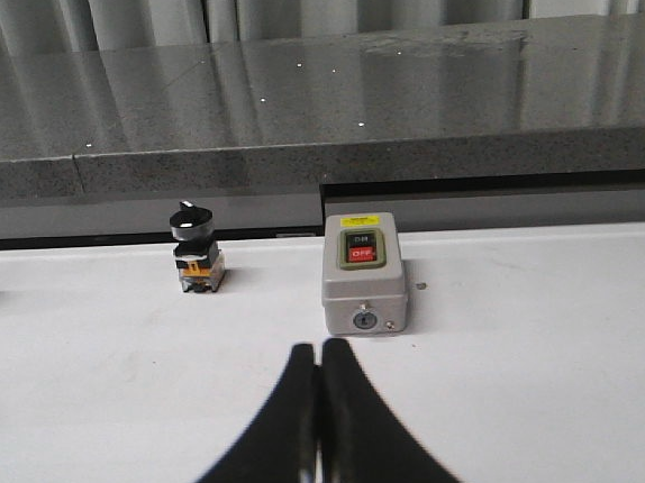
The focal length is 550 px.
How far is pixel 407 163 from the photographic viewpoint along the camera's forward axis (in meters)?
0.480

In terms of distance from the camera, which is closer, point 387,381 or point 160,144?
point 387,381

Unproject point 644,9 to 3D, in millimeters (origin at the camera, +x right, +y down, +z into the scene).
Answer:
(556, -401, 959)

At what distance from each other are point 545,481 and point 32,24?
1.179 metres

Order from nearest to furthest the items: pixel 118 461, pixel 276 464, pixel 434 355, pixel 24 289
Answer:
pixel 276 464 < pixel 118 461 < pixel 434 355 < pixel 24 289

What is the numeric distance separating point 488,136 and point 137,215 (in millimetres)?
332

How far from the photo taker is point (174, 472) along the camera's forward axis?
30.9cm

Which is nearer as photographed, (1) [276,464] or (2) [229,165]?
(1) [276,464]

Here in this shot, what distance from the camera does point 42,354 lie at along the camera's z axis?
1.337 ft

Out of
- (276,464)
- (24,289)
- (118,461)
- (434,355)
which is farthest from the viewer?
(24,289)

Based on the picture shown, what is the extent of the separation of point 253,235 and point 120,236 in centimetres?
13.3

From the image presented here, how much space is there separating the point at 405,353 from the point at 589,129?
24.6cm

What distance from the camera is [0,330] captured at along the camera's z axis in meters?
0.437

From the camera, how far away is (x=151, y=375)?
1.239ft

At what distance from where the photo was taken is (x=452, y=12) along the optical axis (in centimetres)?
102.8

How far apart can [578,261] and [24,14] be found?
109.2 centimetres

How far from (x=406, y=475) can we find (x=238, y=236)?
486 mm

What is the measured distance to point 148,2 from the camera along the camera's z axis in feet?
3.385

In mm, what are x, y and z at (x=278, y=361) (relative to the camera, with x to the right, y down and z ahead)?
(-30, 82, 380)

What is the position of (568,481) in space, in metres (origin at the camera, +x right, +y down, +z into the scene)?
(0.123, 0.120, 0.282)

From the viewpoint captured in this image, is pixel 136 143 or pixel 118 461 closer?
pixel 118 461

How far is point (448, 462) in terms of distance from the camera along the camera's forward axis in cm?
29.8

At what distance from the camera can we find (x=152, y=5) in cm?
102.5
